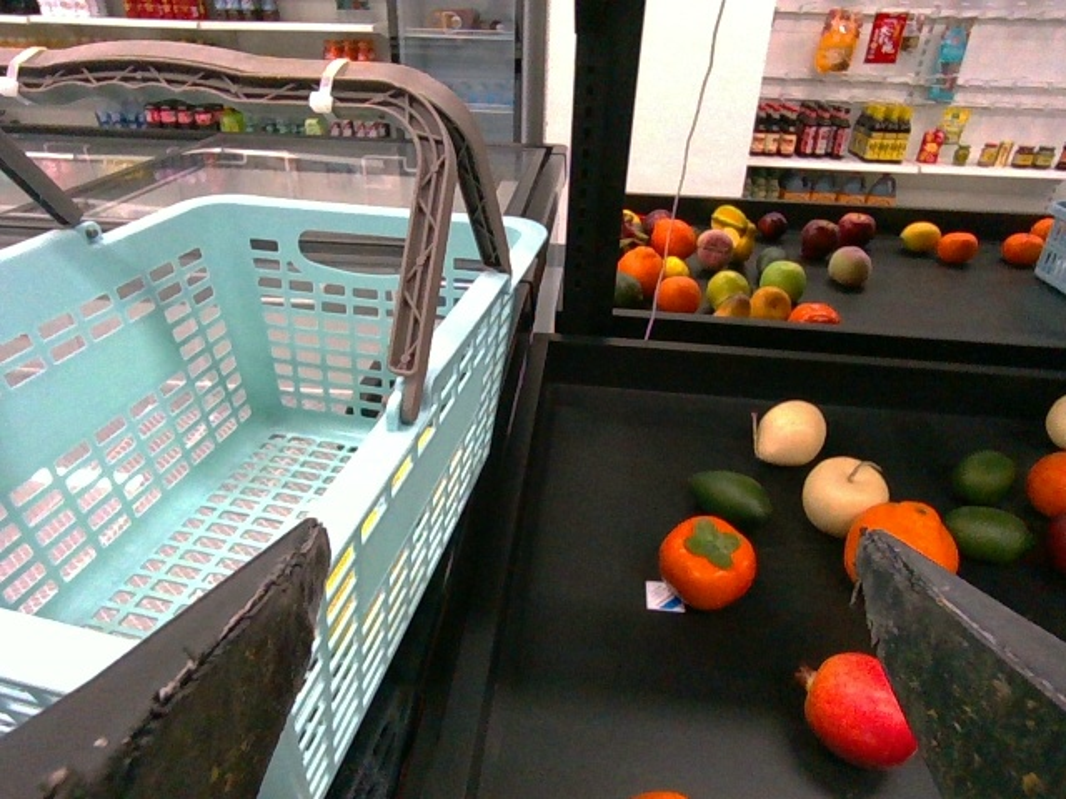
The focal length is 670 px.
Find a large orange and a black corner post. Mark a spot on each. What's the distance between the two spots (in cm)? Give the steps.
Large orange: at (1045, 483), depth ~ 72.9 cm
Black corner post: at (590, 312), depth ~ 92.7 cm
Gap in the image plane ~ 53.4 cm
Depth gap = 92.7 - 72.9 = 19.8 cm
Distance = sqrt(gap in the image plane**2 + depth gap**2) = sqrt(53.4**2 + 19.8**2) = 57.0 cm
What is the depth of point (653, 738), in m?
0.509
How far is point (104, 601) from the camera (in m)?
0.399
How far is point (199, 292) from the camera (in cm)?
48.2
